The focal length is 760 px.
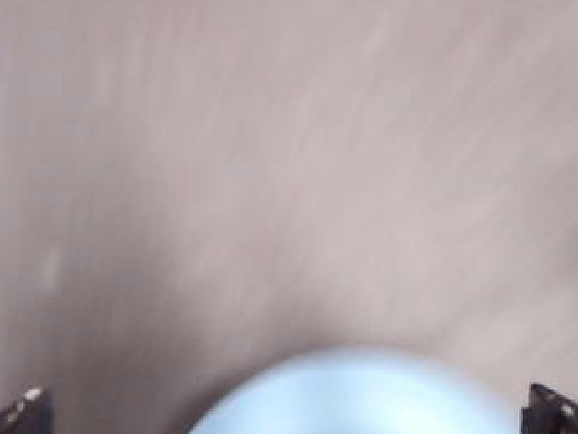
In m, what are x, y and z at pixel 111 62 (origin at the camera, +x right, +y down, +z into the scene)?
(-0.118, -0.103, 0.515)

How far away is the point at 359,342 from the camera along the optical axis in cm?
41.6

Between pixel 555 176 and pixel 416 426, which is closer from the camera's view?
pixel 416 426

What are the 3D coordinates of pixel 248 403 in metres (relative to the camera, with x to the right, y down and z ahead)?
(-0.019, 0.090, 0.363)

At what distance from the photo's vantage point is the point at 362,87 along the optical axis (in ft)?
1.739

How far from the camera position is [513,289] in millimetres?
449

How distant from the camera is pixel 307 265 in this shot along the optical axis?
0.441m

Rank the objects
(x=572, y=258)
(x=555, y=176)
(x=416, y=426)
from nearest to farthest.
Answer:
1. (x=416, y=426)
2. (x=572, y=258)
3. (x=555, y=176)

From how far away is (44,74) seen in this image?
0.502 metres

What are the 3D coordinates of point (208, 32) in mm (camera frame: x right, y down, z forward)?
(-56, -129, 543)

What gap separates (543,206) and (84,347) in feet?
0.967

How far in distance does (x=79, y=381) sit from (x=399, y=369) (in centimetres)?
16.3

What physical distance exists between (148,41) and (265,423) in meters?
0.288

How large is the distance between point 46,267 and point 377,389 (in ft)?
0.632

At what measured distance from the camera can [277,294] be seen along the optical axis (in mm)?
427

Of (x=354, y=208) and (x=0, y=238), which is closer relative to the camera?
(x=0, y=238)

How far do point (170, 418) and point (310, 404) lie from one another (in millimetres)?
71

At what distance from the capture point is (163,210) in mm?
452

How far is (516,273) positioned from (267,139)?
6.95 inches

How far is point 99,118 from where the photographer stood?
487mm

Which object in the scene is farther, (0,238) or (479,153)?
(479,153)

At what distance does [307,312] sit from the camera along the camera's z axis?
42.3cm

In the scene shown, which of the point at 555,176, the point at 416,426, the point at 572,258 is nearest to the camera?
the point at 416,426
